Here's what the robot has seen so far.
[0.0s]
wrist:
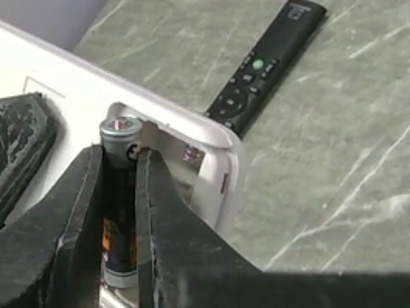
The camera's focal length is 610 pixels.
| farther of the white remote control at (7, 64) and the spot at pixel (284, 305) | the white remote control at (7, 64) |
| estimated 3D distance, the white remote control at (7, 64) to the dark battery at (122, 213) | 71 millimetres |
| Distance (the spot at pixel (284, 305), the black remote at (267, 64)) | 484 millimetres |
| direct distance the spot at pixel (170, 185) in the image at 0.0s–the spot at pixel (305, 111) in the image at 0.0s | 378 millimetres |
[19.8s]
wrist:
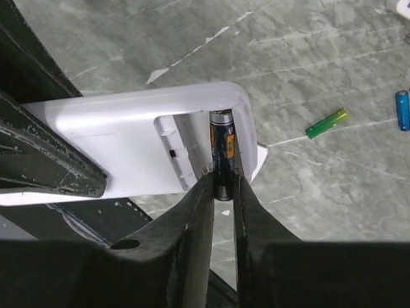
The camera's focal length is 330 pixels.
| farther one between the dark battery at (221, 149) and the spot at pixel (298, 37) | the spot at pixel (298, 37) |
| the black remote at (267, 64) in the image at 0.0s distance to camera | 508 millimetres |
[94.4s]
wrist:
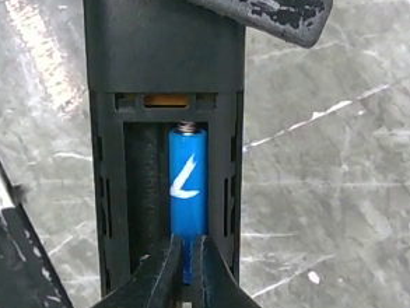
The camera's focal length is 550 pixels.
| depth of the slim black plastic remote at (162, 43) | 141 millimetres |
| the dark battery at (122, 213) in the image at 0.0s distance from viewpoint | 141 millimetres |
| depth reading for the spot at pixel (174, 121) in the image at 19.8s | 124 millimetres |
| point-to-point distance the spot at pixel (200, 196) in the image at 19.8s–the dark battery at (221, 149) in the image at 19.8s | 25 millimetres |
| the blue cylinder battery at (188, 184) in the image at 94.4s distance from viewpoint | 152 millimetres |
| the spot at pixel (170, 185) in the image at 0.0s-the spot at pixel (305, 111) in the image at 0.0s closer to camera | the spot at pixel (170, 185) in the image at 0.0s |
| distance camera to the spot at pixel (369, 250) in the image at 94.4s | 312 millimetres |
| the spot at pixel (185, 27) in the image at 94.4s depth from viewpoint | 140 millimetres |
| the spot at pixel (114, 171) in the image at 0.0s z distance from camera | 140 millimetres |
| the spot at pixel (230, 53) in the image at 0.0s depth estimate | 553 millimetres |
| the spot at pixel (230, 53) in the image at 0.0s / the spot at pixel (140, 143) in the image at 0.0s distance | 420 millimetres |
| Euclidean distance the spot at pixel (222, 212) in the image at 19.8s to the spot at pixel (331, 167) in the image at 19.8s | 133 millimetres |
